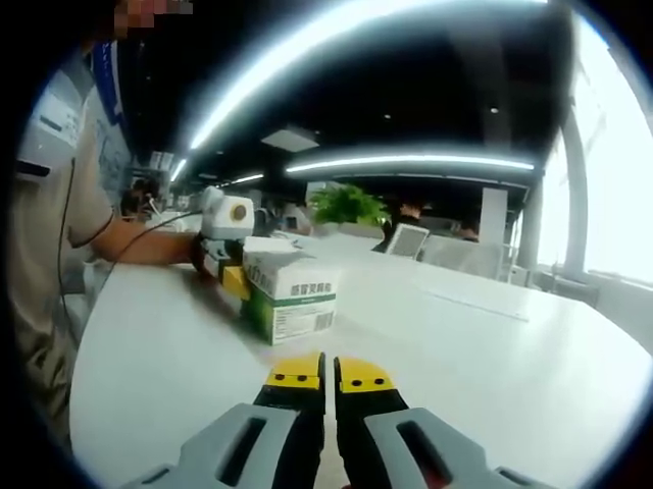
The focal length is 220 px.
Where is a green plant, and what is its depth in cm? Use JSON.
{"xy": [341, 204], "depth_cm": 89.2}
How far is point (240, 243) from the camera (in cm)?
29.7
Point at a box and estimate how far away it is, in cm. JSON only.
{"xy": [291, 305], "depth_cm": 18.8}
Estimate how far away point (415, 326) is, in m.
0.268
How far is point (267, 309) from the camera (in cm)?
18.7
